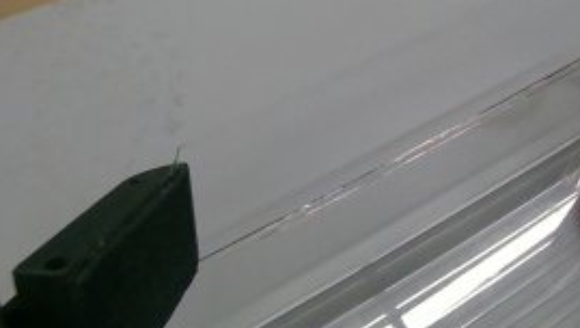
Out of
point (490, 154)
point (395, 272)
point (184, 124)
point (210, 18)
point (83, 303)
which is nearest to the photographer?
point (83, 303)

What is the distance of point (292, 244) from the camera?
244 mm

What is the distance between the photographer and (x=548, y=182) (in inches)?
9.31

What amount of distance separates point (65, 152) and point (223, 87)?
0.103 metres

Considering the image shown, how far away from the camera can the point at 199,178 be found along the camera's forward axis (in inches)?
10.94

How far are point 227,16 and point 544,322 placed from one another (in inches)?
11.46

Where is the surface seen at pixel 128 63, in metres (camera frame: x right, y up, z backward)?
(-0.112, 0.071, -0.344)

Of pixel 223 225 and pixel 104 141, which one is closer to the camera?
pixel 223 225

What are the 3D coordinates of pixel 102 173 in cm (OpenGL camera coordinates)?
(-11.0, -0.6, -29.2)

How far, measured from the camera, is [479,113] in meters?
0.270

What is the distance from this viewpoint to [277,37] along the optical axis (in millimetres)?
335

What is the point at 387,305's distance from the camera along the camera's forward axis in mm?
217

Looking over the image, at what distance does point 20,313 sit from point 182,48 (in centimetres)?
29.8

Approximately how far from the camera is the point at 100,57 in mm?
352

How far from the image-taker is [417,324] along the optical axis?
0.689ft

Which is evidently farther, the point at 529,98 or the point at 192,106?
the point at 192,106

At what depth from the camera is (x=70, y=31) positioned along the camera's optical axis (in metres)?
0.374

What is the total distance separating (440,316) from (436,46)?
0.181 meters

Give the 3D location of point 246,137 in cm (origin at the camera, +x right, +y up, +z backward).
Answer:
(-2.5, 1.6, -28.9)

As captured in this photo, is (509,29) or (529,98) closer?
(529,98)

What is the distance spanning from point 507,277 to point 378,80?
14.5 cm

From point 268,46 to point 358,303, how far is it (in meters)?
0.192

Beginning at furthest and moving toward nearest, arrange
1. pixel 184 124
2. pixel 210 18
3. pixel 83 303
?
pixel 210 18 > pixel 184 124 > pixel 83 303
